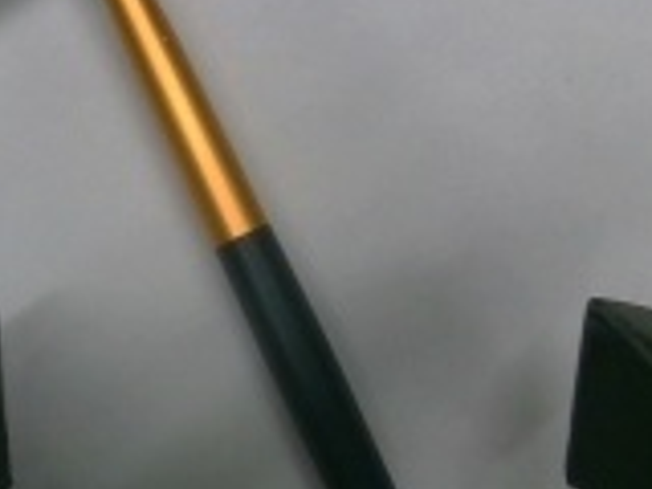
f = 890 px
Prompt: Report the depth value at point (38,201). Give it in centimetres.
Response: 10.8

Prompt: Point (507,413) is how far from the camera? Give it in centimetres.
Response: 11.7

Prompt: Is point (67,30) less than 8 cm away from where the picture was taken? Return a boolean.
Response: False

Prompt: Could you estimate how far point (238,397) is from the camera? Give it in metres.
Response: 0.110

